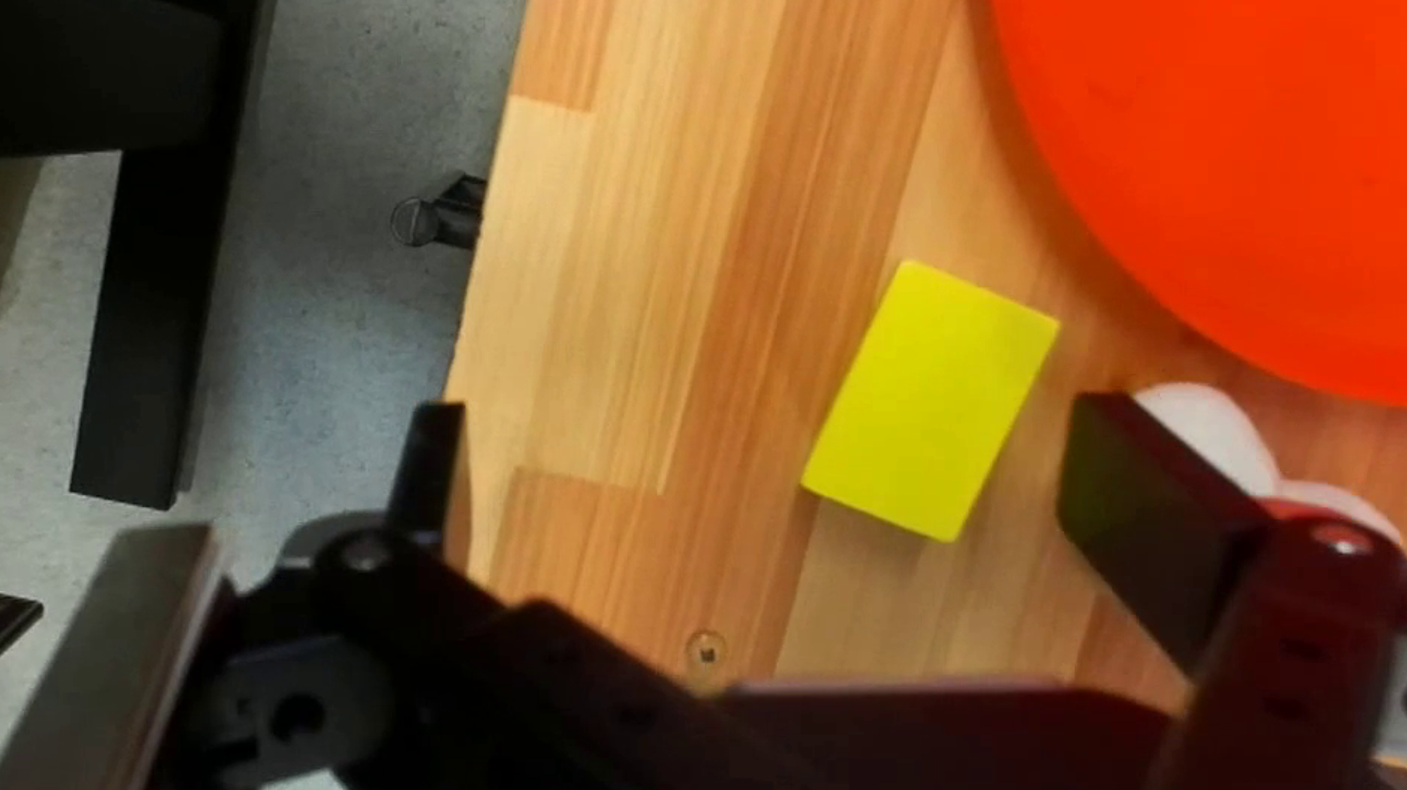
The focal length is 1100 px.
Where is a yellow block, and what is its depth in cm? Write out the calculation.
Location: (933, 401)
Edge pixels: (876, 518), (982, 288)
Size in the image = sqrt((982 - 876)**2 + (518 - 288)**2) = 253 px
True size ~ 4.1 cm
Depth = focal length * true size / size in the image = 1100 * 4.1 / 253 = 17.8 cm
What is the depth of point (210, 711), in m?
0.10
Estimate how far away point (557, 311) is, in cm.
21.0
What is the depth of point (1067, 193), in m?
0.20
